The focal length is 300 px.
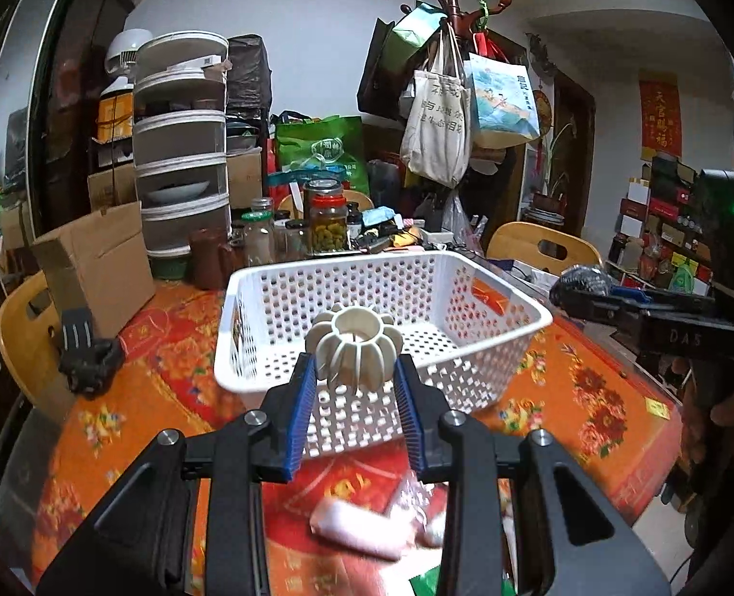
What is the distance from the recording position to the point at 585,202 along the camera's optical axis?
2.493m

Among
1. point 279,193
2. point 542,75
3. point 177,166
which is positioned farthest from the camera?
point 542,75

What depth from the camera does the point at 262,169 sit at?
0.970m

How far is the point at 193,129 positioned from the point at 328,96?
40.87 inches

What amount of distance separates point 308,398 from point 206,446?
0.042 meters

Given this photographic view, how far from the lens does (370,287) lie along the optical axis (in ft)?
1.332

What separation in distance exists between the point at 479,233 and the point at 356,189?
0.542 meters

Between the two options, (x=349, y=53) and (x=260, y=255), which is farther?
(x=349, y=53)

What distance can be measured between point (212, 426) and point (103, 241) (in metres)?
0.351

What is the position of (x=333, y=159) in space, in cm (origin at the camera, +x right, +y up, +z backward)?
(-13.5, 56.4, -110.5)

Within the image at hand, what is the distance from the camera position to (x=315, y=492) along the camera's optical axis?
220 mm

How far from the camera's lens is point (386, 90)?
0.892 meters

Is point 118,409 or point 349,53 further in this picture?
point 349,53

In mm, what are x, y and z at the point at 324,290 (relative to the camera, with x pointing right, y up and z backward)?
(-55, 9, -384)

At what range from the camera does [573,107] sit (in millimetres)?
1880

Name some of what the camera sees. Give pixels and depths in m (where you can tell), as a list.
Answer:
- cream ribbed ring-shaped soft toy (355, 344)
- pink soft roll (362, 530): 0.167 m
- cardboard box (92, 266)
- white perforated basket (506, 295): 0.317 m

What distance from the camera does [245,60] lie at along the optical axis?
768 mm

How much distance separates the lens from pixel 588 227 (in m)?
2.531
